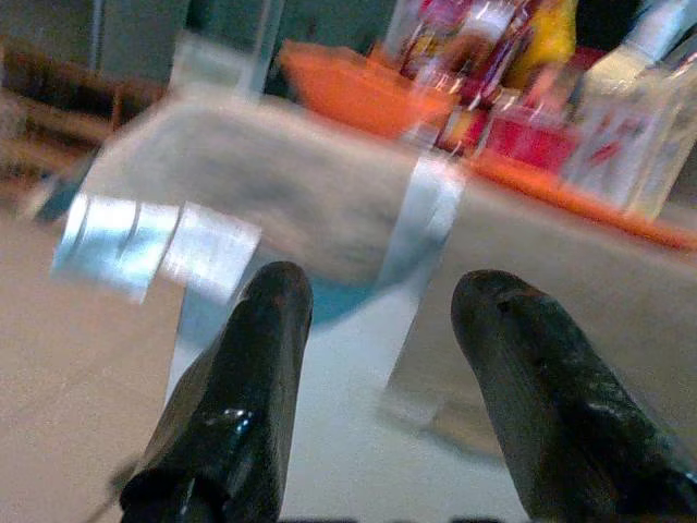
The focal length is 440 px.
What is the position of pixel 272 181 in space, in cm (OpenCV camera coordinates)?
(-5.2, -5.1, 31.1)

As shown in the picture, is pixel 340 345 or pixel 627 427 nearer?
pixel 627 427

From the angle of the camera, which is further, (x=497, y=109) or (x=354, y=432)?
(x=497, y=109)

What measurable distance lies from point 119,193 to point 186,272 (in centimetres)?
7.2

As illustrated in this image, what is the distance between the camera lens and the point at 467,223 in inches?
11.64

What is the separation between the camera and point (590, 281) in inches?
11.33

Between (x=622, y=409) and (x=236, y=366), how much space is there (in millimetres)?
52

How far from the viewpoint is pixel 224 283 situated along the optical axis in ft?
1.06

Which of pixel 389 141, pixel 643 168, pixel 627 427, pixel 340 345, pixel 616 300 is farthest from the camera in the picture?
pixel 643 168

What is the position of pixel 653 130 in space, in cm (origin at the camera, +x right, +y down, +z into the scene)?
(38.9, -15.8, 55.6)

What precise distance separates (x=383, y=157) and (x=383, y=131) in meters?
0.12

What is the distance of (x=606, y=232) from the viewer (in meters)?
0.29

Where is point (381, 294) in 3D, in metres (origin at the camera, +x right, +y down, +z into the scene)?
(0.026, 0.031, 0.339)

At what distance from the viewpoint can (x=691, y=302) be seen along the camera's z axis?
0.28m

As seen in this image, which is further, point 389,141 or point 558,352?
point 389,141

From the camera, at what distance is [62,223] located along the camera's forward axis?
0.29 metres

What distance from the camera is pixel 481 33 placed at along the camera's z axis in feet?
2.10

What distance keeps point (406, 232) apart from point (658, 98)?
1.537ft

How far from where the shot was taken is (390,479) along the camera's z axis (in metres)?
0.40

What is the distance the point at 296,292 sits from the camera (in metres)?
0.09

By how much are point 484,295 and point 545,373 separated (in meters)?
0.03

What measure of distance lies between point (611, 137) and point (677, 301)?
40.7 centimetres

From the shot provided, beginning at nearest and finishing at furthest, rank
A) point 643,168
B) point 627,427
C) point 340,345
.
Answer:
point 627,427, point 340,345, point 643,168
